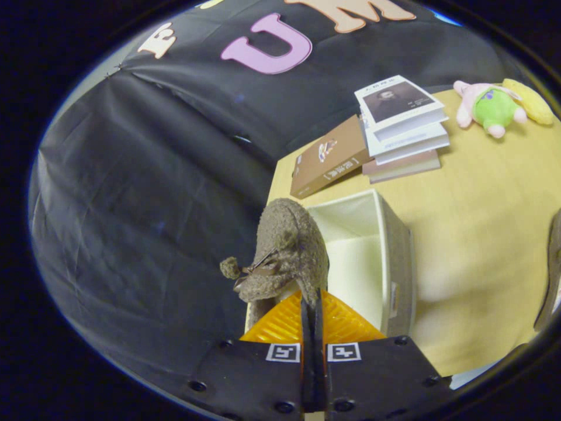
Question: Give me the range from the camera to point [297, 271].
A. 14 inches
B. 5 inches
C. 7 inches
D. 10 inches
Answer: B. 5 inches

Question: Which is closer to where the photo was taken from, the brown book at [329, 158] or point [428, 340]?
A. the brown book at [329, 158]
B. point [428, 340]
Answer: B. point [428, 340]

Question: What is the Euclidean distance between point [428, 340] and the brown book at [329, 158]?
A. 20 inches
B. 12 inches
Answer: A. 20 inches

